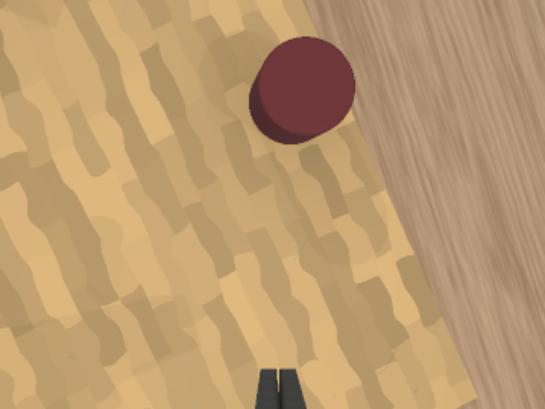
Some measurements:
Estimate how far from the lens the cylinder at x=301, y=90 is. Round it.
The cylinder at x=301, y=90 sits about 18 cm away.
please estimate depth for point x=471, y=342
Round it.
Approximately 22 cm.
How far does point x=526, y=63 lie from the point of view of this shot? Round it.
Looks like 23 cm.
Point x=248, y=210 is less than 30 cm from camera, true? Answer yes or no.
yes
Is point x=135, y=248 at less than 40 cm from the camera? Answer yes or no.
yes
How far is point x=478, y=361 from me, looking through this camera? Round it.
Roughly 22 cm from the viewpoint.
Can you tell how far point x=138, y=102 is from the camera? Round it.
It's about 20 cm away.
